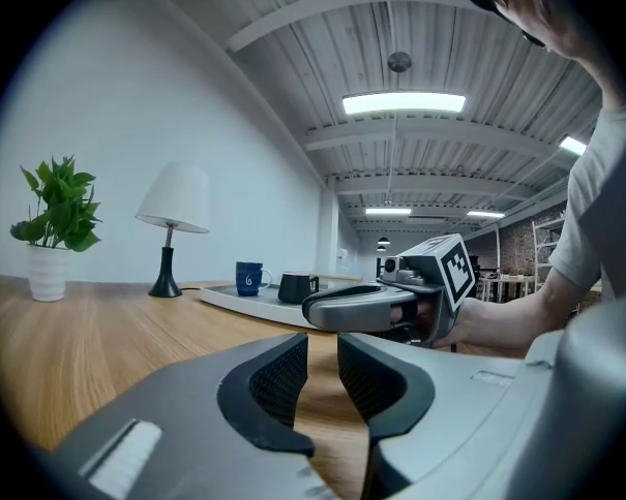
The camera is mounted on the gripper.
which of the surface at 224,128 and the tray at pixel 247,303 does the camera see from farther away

surface at 224,128

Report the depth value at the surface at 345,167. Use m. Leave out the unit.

2.95

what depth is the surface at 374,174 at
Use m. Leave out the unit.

3.03

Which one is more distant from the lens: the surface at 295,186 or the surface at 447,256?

surface at 295,186

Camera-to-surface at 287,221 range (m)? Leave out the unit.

2.10

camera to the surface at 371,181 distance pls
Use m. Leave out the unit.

3.11

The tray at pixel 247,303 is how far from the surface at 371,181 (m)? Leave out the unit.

3.53

